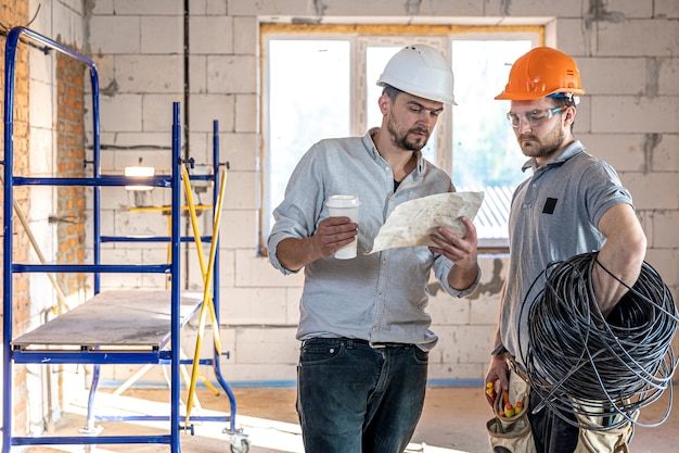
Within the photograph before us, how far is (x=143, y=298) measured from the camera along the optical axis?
3.81 meters

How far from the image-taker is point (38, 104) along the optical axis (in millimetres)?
4246

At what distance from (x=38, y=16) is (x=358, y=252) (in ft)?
9.22

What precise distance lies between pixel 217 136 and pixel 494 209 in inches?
85.5

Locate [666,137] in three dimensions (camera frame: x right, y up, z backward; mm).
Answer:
(2122, 577, -5383)

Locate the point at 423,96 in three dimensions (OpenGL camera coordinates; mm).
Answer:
(231, 358, -2283)

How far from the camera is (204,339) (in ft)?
17.7

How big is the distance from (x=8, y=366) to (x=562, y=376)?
71.2 inches

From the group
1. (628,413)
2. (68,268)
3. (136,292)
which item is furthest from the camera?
(136,292)

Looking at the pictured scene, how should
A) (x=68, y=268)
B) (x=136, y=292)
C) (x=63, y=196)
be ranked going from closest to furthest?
(x=68, y=268) < (x=136, y=292) < (x=63, y=196)

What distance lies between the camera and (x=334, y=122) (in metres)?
5.51

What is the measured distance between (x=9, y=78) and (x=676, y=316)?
2.21 m

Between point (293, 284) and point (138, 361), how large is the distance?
8.24 feet

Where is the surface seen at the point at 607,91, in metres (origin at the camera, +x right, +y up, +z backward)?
(1.73, 0.87, -5.34)

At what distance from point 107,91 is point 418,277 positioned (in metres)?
3.50

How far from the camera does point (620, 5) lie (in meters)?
5.32

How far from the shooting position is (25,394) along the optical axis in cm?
407

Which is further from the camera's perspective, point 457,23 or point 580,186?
point 457,23

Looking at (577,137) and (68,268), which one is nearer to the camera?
(68,268)

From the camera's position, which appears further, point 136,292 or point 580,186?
point 136,292

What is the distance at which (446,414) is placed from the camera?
4809 mm

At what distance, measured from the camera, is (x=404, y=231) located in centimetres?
203

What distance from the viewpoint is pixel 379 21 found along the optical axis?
5.37 metres
